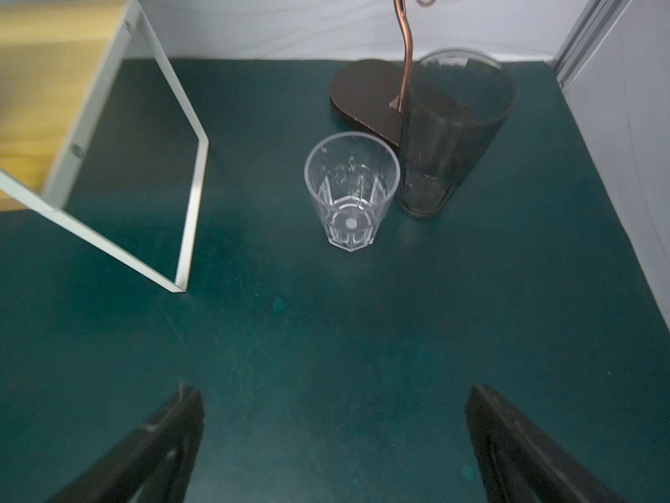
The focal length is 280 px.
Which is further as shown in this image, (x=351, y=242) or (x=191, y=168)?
(x=191, y=168)

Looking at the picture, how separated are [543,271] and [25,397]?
0.535 meters

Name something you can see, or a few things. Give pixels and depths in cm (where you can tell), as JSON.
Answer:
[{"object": "clear drinking glass", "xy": [352, 191]}, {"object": "dark tumbler", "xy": [457, 131], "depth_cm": 22.2}]

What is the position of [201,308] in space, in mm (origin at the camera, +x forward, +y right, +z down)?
(296, -142, 56)

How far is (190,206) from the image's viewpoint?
34.4cm

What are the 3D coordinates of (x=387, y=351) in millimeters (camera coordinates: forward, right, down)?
(280, 51, 91)

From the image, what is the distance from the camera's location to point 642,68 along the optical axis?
33.8cm

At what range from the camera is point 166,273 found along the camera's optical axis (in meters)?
0.312

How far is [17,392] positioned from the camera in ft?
0.858

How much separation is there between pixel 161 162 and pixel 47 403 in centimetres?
27.7

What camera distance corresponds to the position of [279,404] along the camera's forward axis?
0.852 feet

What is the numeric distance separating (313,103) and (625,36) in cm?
40.5

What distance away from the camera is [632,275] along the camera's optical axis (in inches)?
12.41

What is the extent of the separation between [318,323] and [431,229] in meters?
0.166

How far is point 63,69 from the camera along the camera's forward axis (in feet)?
0.641

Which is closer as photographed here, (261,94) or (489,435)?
(489,435)

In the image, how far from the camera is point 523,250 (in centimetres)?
32.7

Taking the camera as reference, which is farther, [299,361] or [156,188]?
[156,188]
